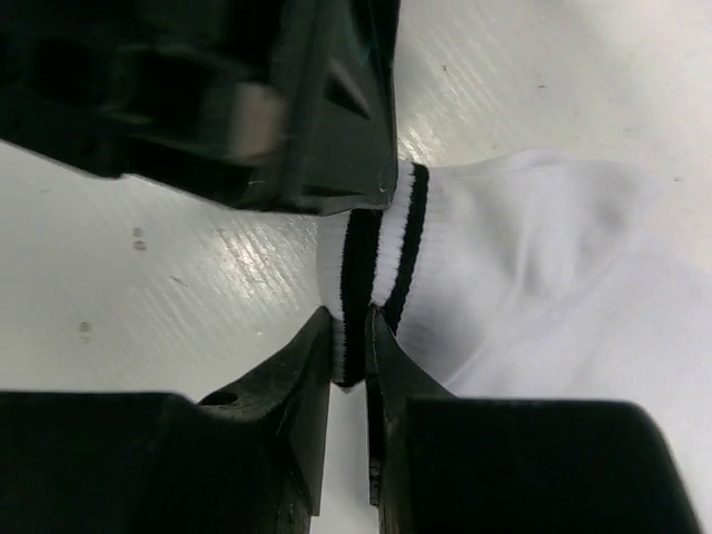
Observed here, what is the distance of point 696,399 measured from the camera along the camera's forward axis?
15.1 centimetres

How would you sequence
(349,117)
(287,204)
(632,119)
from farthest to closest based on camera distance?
(632,119) > (349,117) > (287,204)

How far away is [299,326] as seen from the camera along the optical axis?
0.160 metres

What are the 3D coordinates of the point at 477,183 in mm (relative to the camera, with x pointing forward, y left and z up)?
(152, -39, 28)

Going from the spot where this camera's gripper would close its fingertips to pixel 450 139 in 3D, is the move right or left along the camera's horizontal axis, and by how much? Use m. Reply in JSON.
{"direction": "right", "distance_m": 0.035}

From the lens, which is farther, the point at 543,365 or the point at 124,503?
the point at 543,365

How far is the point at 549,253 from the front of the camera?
15.1 centimetres

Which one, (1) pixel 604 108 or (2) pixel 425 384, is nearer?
(2) pixel 425 384

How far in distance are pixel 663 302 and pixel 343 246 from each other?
0.113m

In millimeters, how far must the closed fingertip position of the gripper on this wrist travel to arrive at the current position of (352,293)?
9

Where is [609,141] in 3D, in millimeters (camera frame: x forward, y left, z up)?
(148, -83, 42)

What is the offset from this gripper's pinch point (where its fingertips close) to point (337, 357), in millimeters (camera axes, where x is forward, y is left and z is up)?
(2, 4, -14)

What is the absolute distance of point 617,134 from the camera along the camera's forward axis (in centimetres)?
14.8

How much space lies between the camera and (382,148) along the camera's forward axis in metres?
0.126

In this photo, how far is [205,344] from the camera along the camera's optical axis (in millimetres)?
164

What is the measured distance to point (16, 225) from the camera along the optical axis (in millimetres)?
167

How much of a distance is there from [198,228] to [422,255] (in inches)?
3.24

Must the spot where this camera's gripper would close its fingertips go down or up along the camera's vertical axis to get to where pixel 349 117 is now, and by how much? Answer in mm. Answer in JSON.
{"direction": "up", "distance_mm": 54}

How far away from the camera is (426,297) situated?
157 mm

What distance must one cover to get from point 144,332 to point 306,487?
11.1cm

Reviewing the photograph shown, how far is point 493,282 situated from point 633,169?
2.38 inches

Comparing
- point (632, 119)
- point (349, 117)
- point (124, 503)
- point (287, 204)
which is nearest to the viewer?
point (124, 503)

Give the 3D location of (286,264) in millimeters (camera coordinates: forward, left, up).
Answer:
(158, 28, 0)

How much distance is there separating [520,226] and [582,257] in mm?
25

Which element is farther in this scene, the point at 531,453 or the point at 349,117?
the point at 349,117

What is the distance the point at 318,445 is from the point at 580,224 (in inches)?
4.46

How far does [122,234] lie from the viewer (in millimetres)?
165
